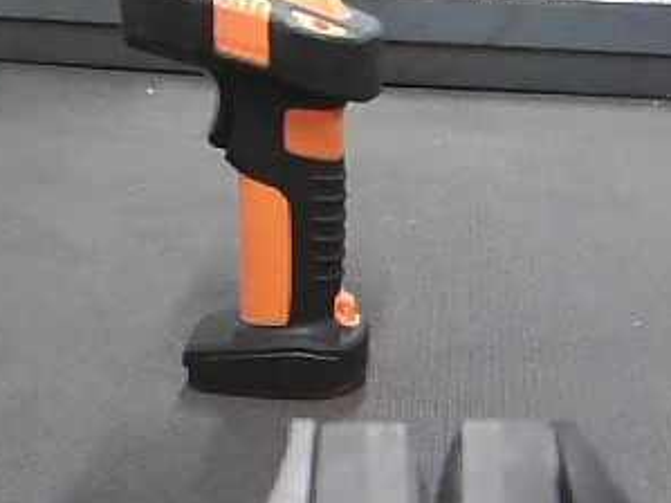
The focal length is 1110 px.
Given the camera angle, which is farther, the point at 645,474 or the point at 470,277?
the point at 470,277

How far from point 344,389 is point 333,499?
0.376m

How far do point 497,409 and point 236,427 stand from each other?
10.7 centimetres

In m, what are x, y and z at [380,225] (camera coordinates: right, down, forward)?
(0.027, -0.015, 0.666)

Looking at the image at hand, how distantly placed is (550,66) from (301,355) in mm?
576

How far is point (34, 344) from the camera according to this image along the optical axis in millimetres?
520

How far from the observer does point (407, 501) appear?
102mm

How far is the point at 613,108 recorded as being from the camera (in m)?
0.924

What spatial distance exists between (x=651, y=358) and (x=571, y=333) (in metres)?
0.041

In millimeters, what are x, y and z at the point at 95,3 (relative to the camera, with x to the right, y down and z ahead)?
(-210, -219, 998)

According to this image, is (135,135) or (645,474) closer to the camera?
(645,474)

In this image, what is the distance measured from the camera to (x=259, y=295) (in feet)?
1.545

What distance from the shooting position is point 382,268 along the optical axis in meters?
0.606

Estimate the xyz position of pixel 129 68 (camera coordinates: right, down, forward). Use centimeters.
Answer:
(-18.4, -16.4, 101.4)

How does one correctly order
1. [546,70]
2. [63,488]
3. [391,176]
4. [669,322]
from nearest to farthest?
[63,488] < [669,322] < [391,176] < [546,70]

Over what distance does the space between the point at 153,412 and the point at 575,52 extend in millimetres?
615

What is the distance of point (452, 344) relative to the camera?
1.711 feet

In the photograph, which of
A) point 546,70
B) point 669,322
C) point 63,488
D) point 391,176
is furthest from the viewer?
point 546,70

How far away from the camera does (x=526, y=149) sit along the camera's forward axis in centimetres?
81.3

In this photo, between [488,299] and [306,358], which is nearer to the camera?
[306,358]

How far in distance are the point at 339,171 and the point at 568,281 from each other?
187mm

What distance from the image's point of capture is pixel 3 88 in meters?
0.939

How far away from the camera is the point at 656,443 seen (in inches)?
17.36
